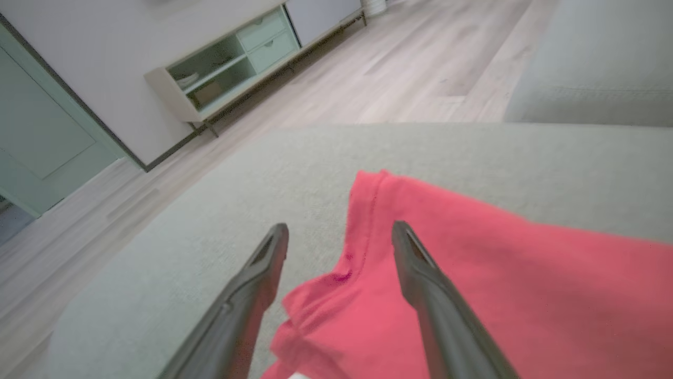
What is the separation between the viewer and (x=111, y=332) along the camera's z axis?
0.249 metres

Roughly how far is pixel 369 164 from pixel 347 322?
0.602 feet

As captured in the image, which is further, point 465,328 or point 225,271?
point 225,271

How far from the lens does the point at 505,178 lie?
195 mm

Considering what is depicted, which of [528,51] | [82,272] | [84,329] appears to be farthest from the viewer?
[82,272]

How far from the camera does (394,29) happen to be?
6.829ft

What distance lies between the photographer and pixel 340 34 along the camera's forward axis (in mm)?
2681

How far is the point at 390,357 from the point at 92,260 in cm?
171.5

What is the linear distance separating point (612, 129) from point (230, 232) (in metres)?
0.363

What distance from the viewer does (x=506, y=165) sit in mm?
206

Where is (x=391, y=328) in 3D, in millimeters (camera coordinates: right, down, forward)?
(25, 54, 116)

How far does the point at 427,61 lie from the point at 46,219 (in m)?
3.245

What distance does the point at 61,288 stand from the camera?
1196 mm

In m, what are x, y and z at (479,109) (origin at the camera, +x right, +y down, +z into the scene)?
(0.508, -0.360, 0.913)

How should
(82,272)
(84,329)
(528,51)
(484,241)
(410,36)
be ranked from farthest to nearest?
(410,36) > (82,272) > (528,51) > (84,329) > (484,241)

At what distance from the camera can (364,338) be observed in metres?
0.115

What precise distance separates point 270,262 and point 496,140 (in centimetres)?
24.3

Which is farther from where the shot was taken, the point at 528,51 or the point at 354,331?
the point at 528,51

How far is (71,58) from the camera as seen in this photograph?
1368mm

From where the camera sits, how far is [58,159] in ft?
6.660

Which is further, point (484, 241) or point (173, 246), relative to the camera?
point (173, 246)

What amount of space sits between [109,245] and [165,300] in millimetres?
1470

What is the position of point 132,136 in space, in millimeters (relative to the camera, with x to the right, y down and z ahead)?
(-1370, -495, 1690)
